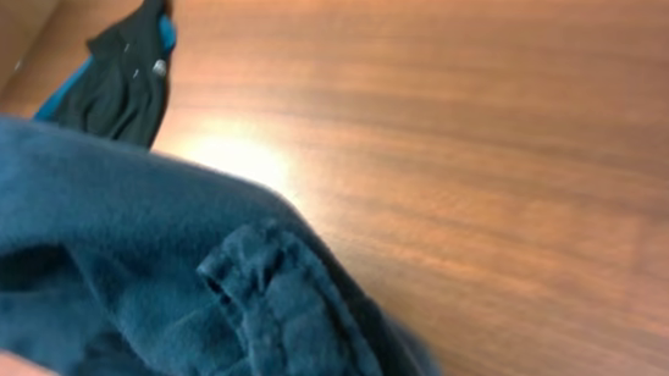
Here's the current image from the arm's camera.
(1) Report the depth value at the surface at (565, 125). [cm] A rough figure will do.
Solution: The camera is 44 cm from the surface at (565, 125).
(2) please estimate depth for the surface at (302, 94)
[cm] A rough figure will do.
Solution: Estimated at 55 cm.
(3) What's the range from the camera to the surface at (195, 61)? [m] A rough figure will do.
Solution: Somewhere near 0.65 m.
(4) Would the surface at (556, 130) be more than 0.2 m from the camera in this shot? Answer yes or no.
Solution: yes
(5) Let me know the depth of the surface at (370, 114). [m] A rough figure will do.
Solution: Roughly 0.51 m from the viewpoint.
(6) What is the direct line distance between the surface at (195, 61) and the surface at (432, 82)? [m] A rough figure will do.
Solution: Roughly 0.39 m.
